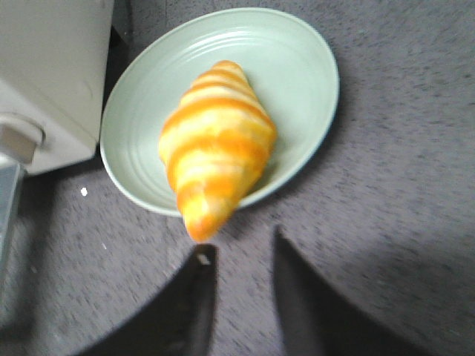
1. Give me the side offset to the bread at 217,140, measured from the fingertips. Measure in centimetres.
Left 1.5 cm.
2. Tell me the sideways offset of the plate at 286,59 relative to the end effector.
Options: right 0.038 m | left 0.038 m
right 0.038 m
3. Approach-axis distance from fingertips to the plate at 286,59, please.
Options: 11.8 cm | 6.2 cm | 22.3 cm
22.3 cm
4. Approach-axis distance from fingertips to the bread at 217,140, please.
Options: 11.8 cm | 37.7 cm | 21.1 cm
11.8 cm
